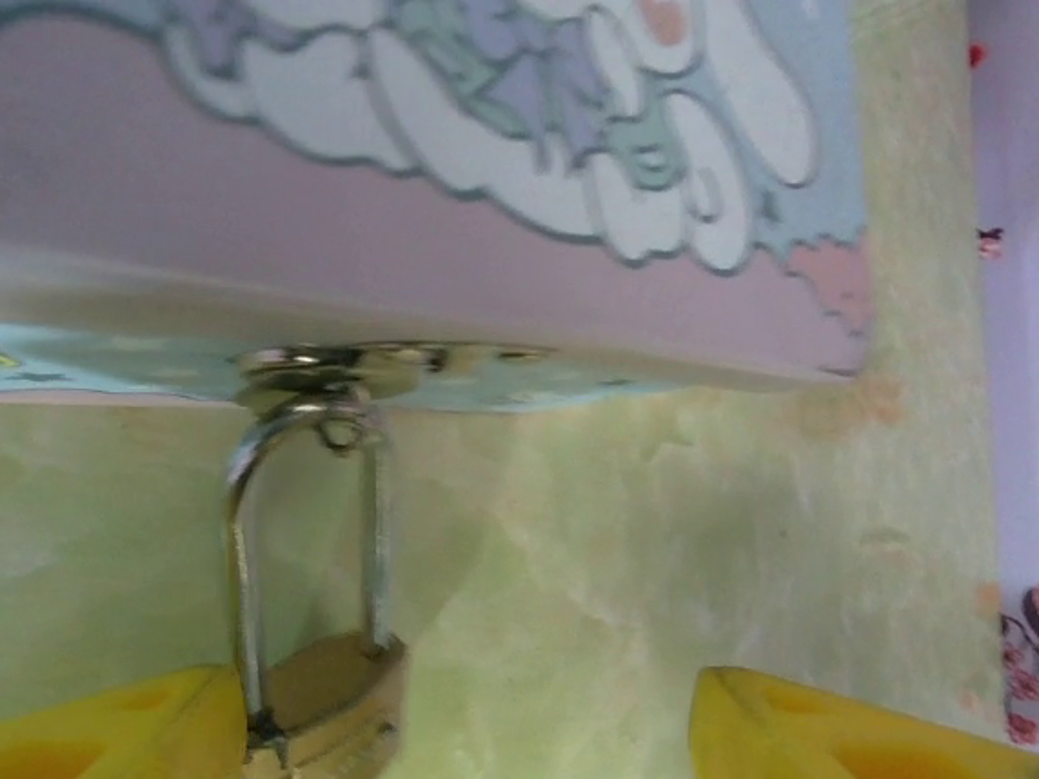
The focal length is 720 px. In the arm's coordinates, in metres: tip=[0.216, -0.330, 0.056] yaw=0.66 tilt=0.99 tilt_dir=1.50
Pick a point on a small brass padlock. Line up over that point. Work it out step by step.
Small brass padlock: at (322, 718)
Going straight down, the gripper lands at: (315, 634)
Error right in the picture ≈ -0.009 m
Error up in the picture ≈ -0.010 m
Picture right, in the arm's axes = (cos(yaw), sin(yaw)) = (cos(0.66), sin(0.66)) = (0.790, 0.613)
Picture up, in the arm's axes = (-sin(yaw), cos(yaw)) = (-0.613, 0.790)
Move = error right * picture right + error up * picture up = -0.009 * (0.790, 0.613) + (-0.010) * (-0.613, 0.790) = (-0.001, -0.013) m
Target = tip + move = (0.216, -0.330) + (-0.001, -0.013) = (0.215, -0.343) m
Length of the move = sqrt((-0.001)^2 + (-0.013)^2) = 0.013 m
Lined up before the move (within 0.02 m)? 0.013 < 0.02, so yes
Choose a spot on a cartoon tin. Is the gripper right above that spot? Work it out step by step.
Cartoon tin: at (424, 218)
Going straight down, the gripper lands at: (315, 634)
Error right in the picture ≈ -0.037 m, ignoring height (the point only appears right of the landing spot because of the viewpoint)
Error up in the picture ≈ 0.039 m
Picture right, in the arm's axes = (cos(yaw), sin(yaw)) = (cos(0.66), sin(0.66)) = (0.790, 0.613)
Picture up, in the arm's axes = (-sin(yaw), cos(yaw)) = (-0.613, 0.790)
Move = error right * picture right + error up * picture up = -0.037 * (0.790, 0.613) + 0.039 * (-0.613, 0.790) = (-0.053, 0.008) m
Target = tip + move = (0.216, -0.330) + (-0.053, 0.008) = (0.163, -0.322) m
Length of the move = sqrt((-0.053)^2 + 0.008^2) = 0.054 m
Lined up (within 0.02 m)? 0.054 >= 0.02, so no
